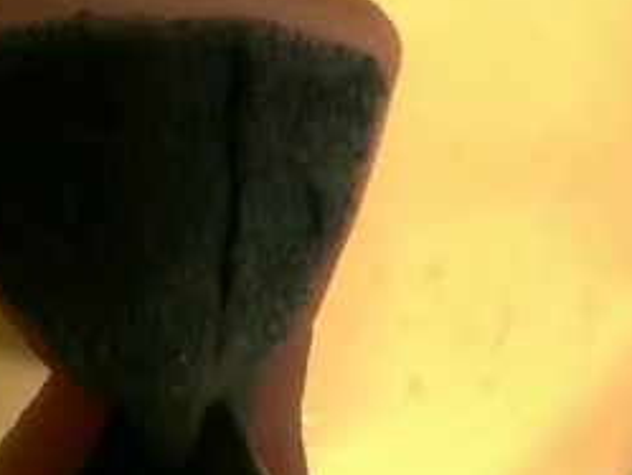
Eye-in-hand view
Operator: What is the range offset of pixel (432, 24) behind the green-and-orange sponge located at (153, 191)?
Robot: 62 mm
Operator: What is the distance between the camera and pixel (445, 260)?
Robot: 157 mm
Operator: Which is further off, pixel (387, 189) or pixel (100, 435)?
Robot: Pixel (387, 189)
